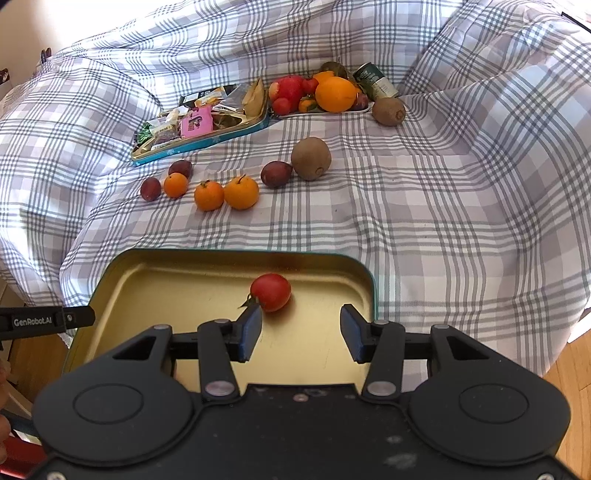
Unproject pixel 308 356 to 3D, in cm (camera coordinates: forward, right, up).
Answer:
(22.6, 0.5, -9.9)

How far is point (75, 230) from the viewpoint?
429 mm

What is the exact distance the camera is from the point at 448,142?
36.7cm

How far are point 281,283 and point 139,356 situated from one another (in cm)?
18.0

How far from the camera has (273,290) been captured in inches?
9.54

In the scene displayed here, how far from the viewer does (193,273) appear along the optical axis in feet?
0.963

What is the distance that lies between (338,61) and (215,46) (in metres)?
0.263

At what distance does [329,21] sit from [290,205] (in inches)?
16.53

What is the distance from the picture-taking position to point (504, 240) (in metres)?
0.257

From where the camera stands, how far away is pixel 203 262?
0.938 feet

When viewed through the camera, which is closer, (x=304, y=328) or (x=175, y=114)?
(x=304, y=328)

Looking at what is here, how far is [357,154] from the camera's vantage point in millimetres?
387

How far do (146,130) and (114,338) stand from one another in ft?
1.538

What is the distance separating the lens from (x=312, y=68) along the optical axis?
530mm

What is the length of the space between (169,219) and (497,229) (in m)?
0.433

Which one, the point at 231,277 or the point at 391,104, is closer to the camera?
the point at 231,277

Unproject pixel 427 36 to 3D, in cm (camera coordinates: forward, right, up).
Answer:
(38.2, 24.1, 39.8)

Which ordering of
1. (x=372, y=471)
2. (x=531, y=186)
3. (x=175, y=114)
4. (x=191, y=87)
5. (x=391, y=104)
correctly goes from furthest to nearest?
(x=191, y=87) > (x=175, y=114) > (x=391, y=104) > (x=531, y=186) > (x=372, y=471)

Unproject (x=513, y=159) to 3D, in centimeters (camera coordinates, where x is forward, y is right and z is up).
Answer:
(25.1, 25.5, 10.1)

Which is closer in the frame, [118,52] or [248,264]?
[248,264]

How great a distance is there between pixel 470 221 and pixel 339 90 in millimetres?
304

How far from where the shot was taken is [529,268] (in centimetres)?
22.7

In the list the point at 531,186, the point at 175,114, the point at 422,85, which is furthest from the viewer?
the point at 175,114
